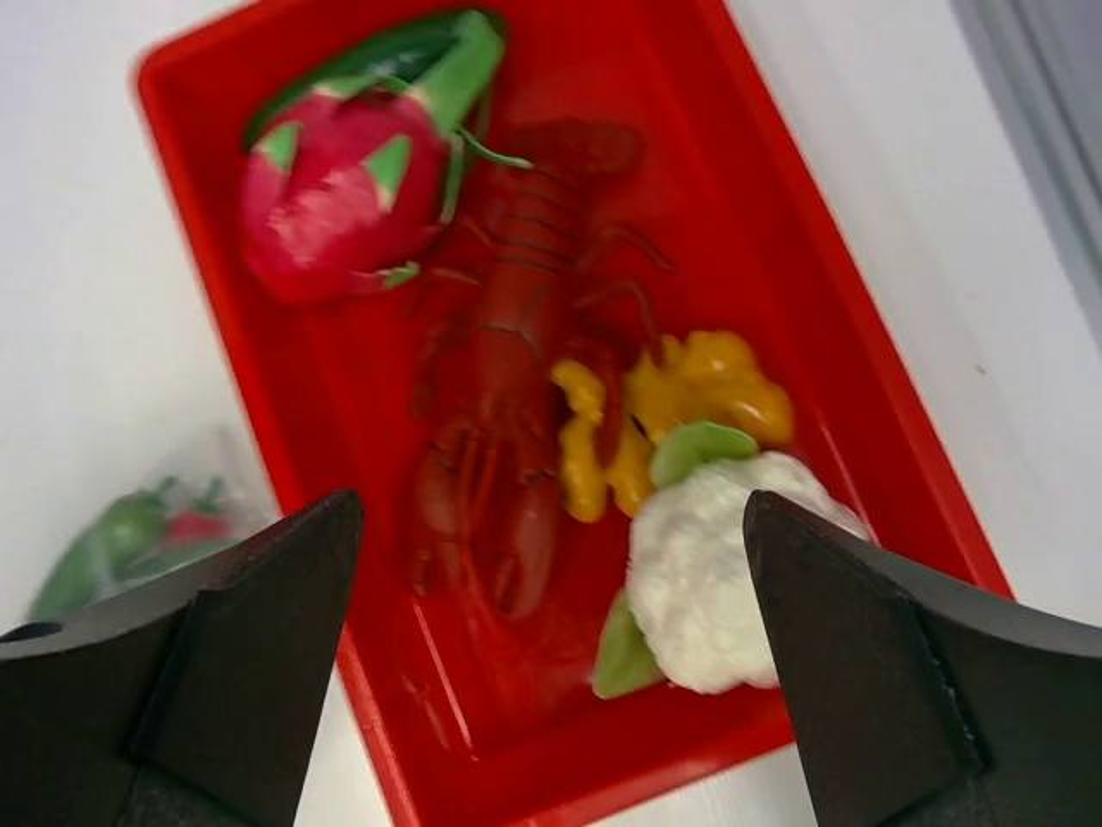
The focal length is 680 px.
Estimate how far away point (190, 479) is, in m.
0.408
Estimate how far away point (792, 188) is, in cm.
31.0
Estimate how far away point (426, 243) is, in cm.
36.3
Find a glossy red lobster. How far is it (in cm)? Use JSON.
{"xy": [538, 283], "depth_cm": 34.1}
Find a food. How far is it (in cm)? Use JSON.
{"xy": [691, 590], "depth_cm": 29.7}
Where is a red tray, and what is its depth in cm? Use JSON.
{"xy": [472, 745], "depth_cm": 36.9}
